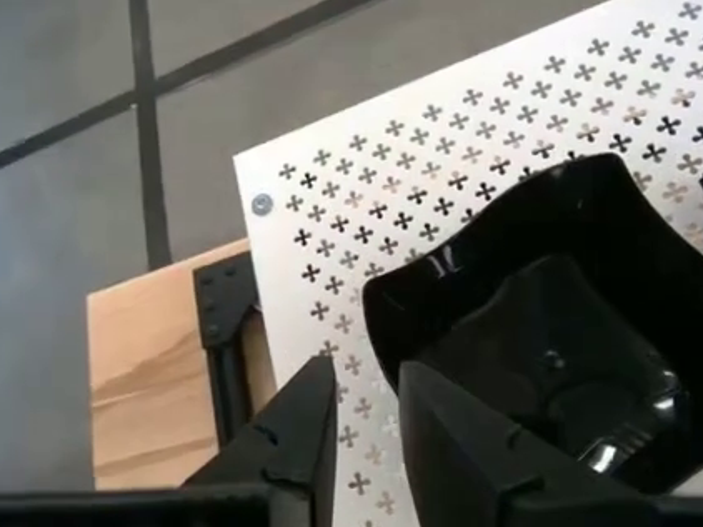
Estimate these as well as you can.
1. If the end effector wanted to touch the white perforated platform, how should it shift along each of its own axes in cm?
Right by 11.7cm / up by 6.2cm / forward by 10.4cm.
